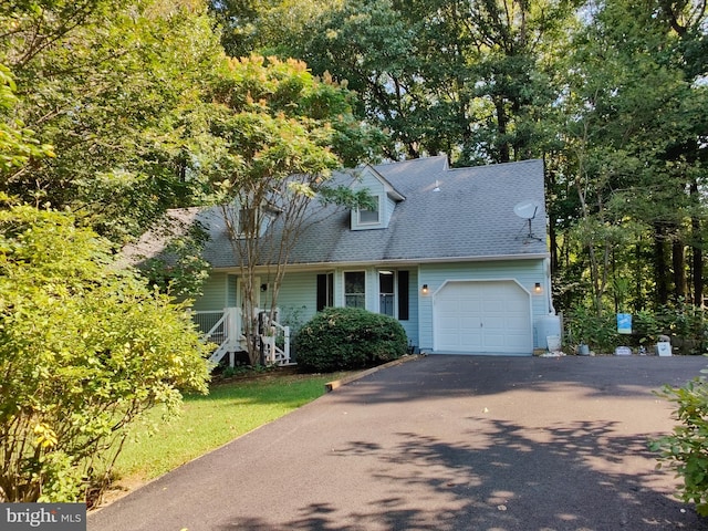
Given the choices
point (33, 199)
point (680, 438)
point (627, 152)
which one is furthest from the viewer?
point (627, 152)

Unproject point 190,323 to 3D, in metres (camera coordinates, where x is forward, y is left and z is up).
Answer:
(4.50, 1.66, -0.59)

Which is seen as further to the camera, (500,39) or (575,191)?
(500,39)

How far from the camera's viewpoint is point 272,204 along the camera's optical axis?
12312 millimetres

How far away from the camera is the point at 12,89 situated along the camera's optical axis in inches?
137

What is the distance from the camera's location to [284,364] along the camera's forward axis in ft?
41.4

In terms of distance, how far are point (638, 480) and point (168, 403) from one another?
13.4 feet

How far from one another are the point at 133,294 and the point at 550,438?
464 centimetres

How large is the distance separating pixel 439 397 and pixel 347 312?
435cm

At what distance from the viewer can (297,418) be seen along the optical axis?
6.26 m

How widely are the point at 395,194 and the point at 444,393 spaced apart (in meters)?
8.68

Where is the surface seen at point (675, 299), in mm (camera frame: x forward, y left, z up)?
(17938, -13013, -1366)

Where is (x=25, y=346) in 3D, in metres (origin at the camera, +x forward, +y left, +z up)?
(3.04, 2.25, -0.56)

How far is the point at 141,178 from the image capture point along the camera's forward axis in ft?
25.9

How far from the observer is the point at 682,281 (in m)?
17.9

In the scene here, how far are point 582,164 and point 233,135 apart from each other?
429 inches

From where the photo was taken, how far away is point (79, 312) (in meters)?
3.57

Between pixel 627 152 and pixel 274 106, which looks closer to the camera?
pixel 274 106

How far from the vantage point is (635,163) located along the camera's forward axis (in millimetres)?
13320

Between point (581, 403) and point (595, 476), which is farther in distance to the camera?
point (581, 403)

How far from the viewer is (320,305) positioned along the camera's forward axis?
1456 centimetres

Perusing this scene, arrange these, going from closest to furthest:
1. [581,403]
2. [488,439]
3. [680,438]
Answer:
[680,438], [488,439], [581,403]

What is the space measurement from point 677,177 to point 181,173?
1624 centimetres
